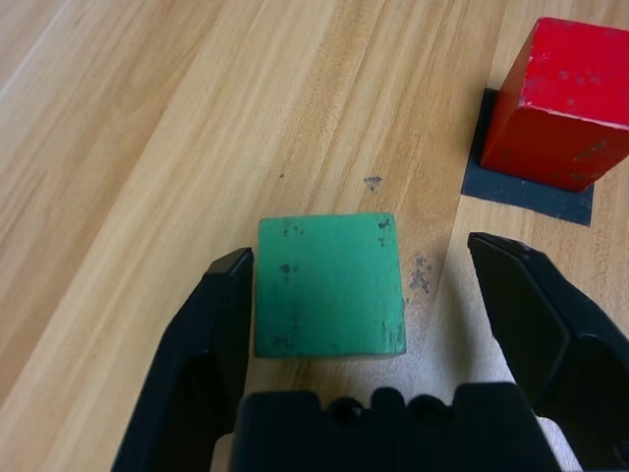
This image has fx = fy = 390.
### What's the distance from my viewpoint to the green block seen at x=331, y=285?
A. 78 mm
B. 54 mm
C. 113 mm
C

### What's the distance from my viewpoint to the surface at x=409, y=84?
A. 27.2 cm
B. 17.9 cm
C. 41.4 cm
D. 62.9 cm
B

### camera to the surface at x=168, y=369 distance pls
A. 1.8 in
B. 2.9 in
B

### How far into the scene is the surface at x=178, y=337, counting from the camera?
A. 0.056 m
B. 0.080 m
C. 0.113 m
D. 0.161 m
B

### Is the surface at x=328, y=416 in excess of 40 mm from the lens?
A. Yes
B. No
A

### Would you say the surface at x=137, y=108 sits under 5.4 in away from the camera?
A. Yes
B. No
B

